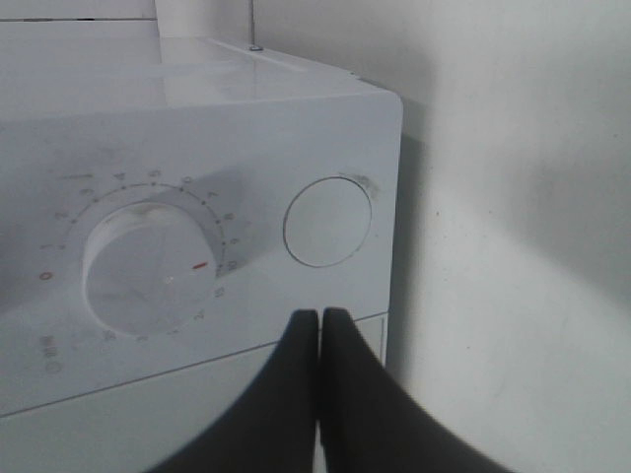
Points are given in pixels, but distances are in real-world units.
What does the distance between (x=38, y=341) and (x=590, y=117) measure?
0.172m

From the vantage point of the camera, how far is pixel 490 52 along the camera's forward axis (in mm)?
159

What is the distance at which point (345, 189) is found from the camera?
179 millimetres

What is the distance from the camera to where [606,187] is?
12.7cm

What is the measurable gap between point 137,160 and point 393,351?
0.160m

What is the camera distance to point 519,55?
14.8 centimetres

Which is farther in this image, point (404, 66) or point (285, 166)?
point (404, 66)

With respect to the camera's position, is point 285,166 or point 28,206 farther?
point 285,166

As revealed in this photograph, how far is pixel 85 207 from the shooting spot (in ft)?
0.479

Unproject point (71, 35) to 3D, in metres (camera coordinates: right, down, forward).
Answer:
(-0.406, -0.301, 0.824)

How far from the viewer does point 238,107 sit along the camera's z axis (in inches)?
6.07

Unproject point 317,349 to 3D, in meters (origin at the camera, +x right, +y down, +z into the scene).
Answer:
(0.000, 0.027, 0.099)

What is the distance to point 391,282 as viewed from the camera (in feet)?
0.786

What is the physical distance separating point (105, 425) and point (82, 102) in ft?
0.364

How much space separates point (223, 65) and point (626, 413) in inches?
8.27

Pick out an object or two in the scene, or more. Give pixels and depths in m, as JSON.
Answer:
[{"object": "round button", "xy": [326, 222], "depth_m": 0.181}]

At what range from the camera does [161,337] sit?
0.171 metres

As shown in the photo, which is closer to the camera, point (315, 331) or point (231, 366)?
point (315, 331)
